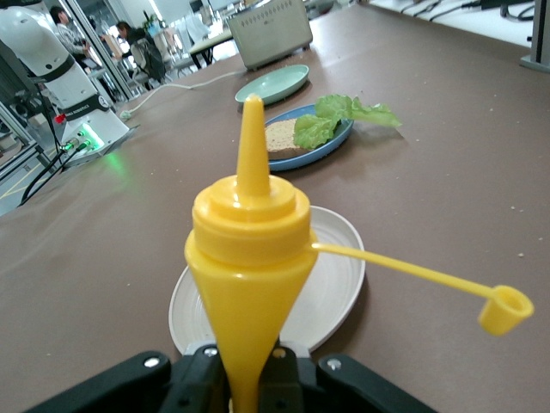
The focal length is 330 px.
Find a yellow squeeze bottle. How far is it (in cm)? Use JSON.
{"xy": [251, 258], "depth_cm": 9.5}
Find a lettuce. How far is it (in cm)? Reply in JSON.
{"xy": [314, 131], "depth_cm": 51.0}
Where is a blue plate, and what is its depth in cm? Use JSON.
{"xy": [342, 131], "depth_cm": 49.9}
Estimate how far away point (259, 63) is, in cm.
112.2
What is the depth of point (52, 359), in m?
0.371
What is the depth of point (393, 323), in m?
0.261
